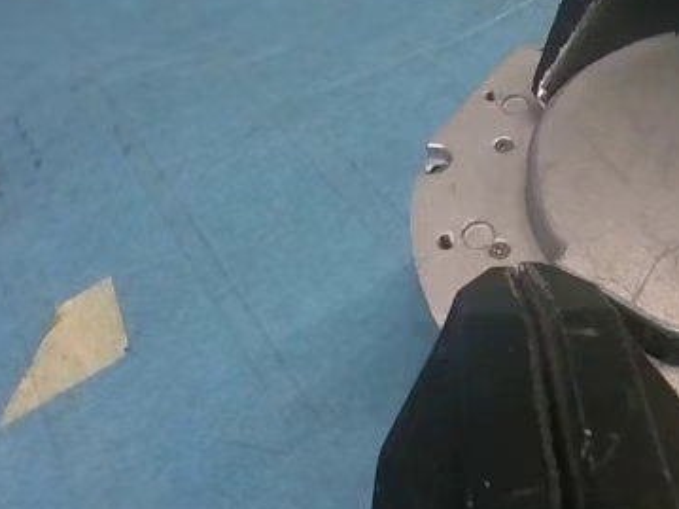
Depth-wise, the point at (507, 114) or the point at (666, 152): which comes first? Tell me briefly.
Closer: the point at (666, 152)
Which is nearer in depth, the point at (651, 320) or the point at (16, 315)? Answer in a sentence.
The nearer one is the point at (651, 320).
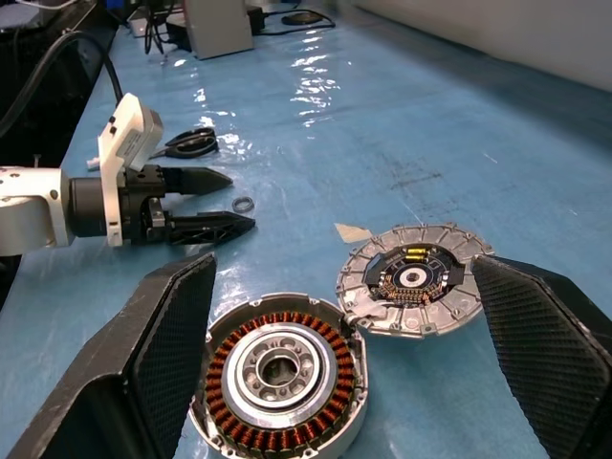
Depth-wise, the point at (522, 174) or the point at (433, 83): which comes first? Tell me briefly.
Closer: the point at (522, 174)
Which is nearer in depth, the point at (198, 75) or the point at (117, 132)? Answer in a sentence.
The nearer one is the point at (117, 132).
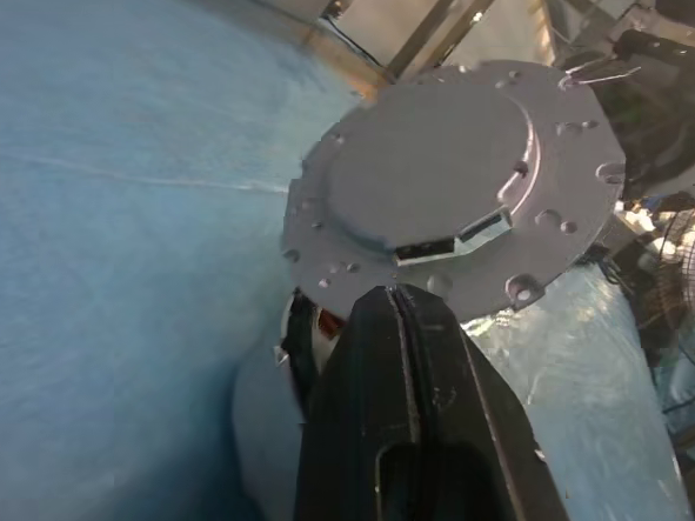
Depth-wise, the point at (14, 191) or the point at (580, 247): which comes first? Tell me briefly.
Closer: the point at (580, 247)
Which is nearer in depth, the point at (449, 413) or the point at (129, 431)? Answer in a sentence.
The nearer one is the point at (449, 413).
